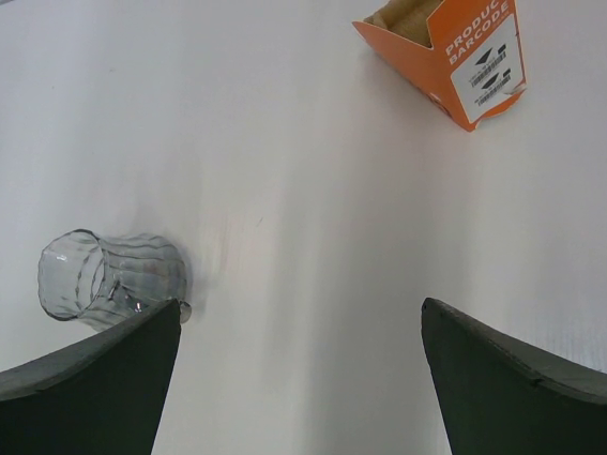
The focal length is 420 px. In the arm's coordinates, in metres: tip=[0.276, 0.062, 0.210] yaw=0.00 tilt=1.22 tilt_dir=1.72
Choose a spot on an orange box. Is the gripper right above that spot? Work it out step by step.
Orange box: at (472, 75)
Going straight down, the gripper lands at: (396, 350)
Gap right in the image ≈ 0.075 m
Gap up in the image ≈ 0.162 m
Image right, in the arm's axes = (cos(yaw), sin(yaw)) = (cos(0.00), sin(0.00)) = (1.000, 0.000)
Image up, in the arm's axes = (-sin(yaw), cos(yaw)) = (0.000, 1.000)
Move = gap right × image right + gap up × image up = 0.075 × (1.000, 0.000) + 0.162 × (0.000, 1.000) = (0.075, 0.162) m
Goal = tip + move = (0.276, 0.062) + (0.075, 0.162) = (0.351, 0.224) m
Length of the move = √(0.075² + 0.162²) = 0.179 m
Lined up (within 0.02 m)? 0.179 ≥ 0.02, so no
